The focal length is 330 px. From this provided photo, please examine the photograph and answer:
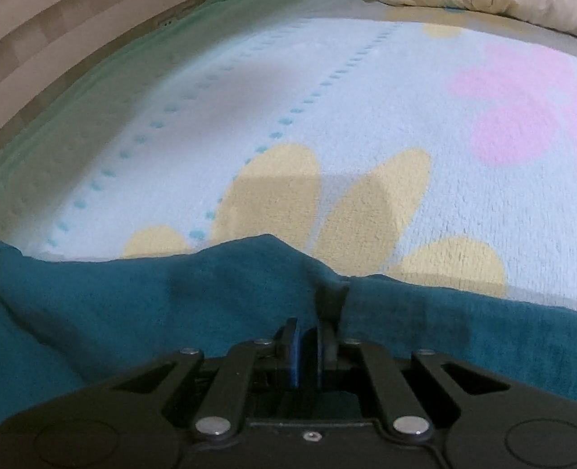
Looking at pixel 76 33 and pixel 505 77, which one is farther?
pixel 76 33

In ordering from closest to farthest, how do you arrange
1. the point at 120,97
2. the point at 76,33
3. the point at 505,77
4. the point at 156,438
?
the point at 156,438
the point at 505,77
the point at 120,97
the point at 76,33

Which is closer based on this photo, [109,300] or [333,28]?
[109,300]

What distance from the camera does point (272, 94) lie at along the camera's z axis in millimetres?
279

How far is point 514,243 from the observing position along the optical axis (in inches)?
5.53

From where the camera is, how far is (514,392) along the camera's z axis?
0.180 ft

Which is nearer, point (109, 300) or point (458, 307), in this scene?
point (458, 307)

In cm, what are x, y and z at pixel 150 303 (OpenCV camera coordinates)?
(-6.4, 3.1, 14.4)

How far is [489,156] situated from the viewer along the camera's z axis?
0.601ft

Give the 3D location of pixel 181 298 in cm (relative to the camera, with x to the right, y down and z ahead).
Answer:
(-4.8, 2.8, 14.3)

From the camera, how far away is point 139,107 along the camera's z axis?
1.096 feet

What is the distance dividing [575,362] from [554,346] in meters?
0.012

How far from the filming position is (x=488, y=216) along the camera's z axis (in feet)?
0.507

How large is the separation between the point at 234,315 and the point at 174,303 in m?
0.031

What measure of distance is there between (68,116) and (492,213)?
524 mm

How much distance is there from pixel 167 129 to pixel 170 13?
71.2cm

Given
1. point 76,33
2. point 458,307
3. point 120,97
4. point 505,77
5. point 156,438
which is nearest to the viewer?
point 156,438

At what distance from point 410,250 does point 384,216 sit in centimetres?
2.5

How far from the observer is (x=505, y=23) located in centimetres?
35.5

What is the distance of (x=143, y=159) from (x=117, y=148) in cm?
5.2

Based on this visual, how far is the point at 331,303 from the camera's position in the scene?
122 millimetres

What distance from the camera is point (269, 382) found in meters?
0.092

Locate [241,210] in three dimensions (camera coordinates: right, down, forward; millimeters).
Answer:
(-27, -14, 193)
